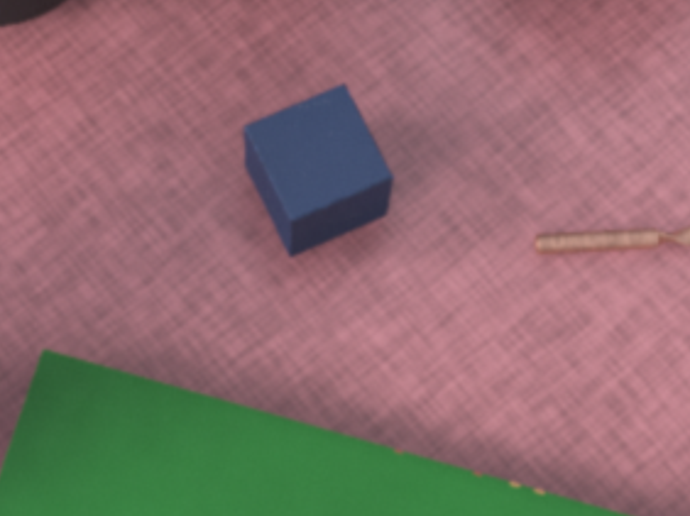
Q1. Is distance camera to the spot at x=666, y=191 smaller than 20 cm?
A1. nope

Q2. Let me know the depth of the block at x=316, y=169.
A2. approx. 48.0 cm

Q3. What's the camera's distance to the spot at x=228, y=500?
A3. approx. 46.7 cm

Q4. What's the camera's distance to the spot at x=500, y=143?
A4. approx. 51.5 cm

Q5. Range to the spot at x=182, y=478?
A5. approx. 46.9 cm

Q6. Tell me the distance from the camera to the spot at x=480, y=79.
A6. approx. 52.0 cm

